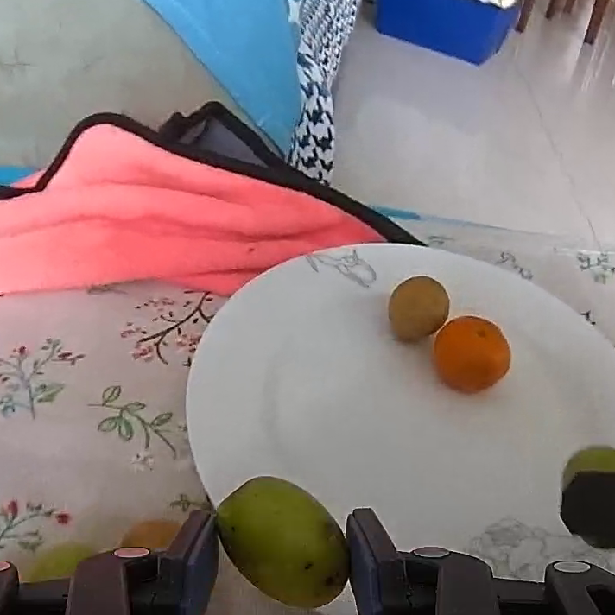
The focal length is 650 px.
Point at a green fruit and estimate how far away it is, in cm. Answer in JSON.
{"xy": [278, 535], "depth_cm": 13.8}
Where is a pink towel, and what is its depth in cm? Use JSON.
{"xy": [124, 211], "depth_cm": 29.5}
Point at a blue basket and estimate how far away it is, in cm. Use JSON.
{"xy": [437, 20], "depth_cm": 150.3}
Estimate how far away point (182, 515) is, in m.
0.218
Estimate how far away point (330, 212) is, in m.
0.315
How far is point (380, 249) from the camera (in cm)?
31.2
